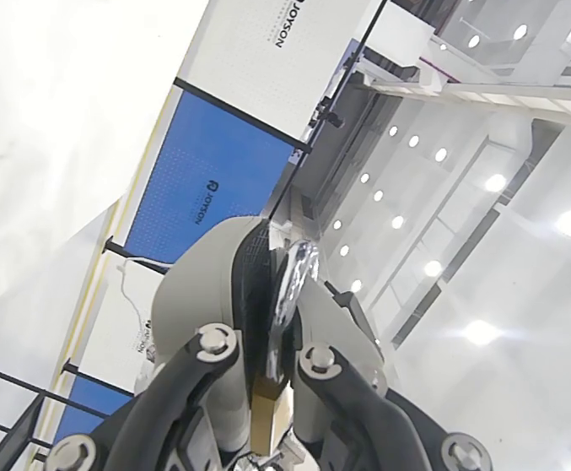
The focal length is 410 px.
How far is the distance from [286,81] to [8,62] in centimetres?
268.1

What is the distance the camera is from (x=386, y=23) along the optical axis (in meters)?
4.447

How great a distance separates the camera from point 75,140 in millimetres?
384

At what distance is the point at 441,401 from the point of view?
3858 mm

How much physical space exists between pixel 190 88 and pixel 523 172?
3336 mm

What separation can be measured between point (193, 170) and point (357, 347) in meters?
3.040

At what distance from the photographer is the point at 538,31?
427.4cm

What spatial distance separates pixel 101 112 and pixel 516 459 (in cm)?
381.0

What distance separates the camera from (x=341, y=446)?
0.080 m

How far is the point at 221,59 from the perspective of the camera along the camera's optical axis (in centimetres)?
272.3

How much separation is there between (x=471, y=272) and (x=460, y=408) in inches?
52.71

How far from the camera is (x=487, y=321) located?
12.191 ft

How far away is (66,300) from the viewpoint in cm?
305.3

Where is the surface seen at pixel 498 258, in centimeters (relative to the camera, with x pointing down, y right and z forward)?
(22.2, 204.3, 387.3)

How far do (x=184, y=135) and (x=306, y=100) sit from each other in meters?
0.911

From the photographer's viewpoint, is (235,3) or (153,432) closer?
(153,432)

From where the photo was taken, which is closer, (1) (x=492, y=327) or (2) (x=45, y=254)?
(2) (x=45, y=254)

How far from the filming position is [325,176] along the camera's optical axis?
7282 millimetres

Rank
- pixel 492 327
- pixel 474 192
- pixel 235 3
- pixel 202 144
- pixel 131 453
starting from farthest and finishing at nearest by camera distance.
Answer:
pixel 474 192 → pixel 492 327 → pixel 202 144 → pixel 235 3 → pixel 131 453

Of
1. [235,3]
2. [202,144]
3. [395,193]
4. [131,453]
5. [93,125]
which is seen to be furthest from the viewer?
[395,193]

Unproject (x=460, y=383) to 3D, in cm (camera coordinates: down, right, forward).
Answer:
(140.0, 166.4, 374.2)

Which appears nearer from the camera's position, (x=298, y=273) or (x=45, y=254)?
(x=298, y=273)

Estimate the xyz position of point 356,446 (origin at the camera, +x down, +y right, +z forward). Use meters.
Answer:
(0.041, 0.014, 0.075)
